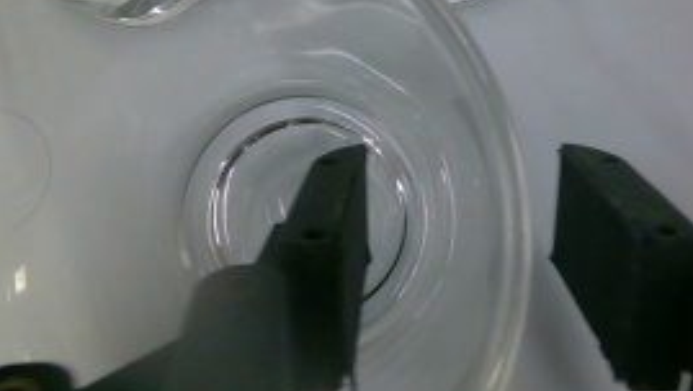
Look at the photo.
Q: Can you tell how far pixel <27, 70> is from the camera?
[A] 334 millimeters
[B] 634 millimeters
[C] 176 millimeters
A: [C]
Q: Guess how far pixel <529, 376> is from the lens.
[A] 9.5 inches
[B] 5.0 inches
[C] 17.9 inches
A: [B]
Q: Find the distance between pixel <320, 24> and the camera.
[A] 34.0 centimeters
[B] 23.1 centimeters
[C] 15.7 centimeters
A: [C]
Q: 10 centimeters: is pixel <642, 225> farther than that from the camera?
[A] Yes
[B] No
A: [B]
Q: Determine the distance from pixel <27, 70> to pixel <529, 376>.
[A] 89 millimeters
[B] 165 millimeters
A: [B]
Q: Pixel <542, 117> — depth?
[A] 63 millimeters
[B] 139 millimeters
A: [B]
